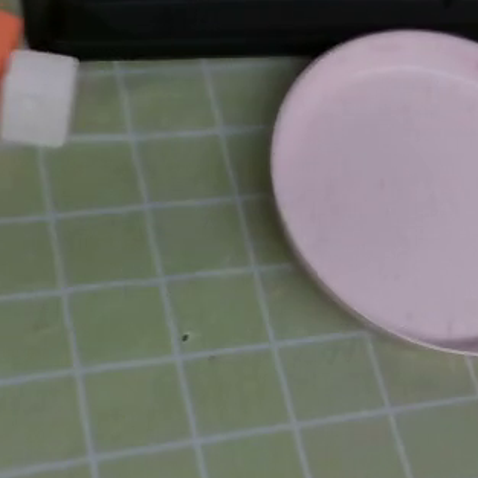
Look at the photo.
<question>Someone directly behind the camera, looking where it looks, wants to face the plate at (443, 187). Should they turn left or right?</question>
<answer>Right</answer>
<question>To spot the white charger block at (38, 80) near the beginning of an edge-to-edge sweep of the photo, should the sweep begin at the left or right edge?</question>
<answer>Left</answer>
